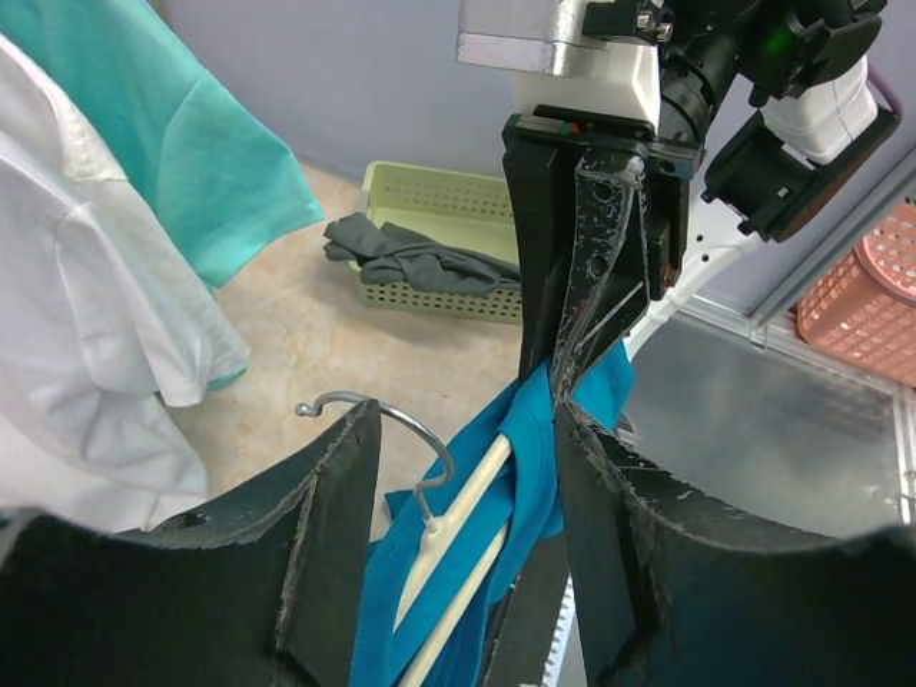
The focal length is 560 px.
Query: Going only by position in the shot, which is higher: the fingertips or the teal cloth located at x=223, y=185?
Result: The teal cloth located at x=223, y=185.
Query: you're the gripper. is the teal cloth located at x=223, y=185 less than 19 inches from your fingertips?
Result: Yes.
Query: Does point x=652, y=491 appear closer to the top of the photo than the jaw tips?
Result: No.
